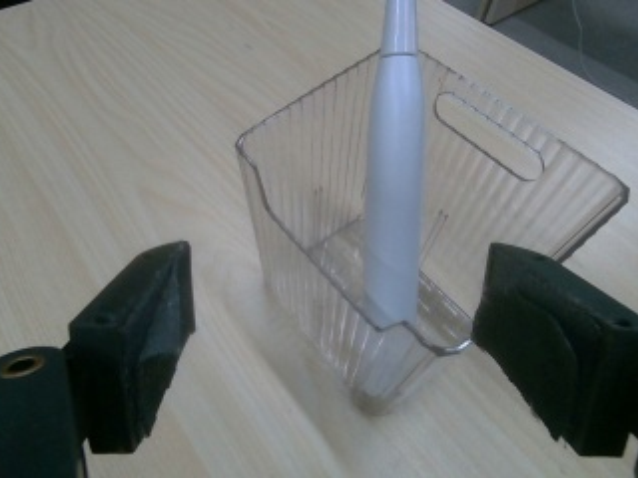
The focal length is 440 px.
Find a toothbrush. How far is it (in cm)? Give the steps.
Pixel: (395, 144)
Edges: (369, 162), (421, 164)
Apparent size = sqrt((421 - 369)^2 + (164 - 162)^2) = 52 px
Actual size ≈ 2.1 cm
Distance = focal length * actual size / apparent size = 440 * 2.1 / 52 = 17.8 cm
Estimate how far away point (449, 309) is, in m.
0.241
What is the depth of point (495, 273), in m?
0.094
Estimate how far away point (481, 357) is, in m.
0.228
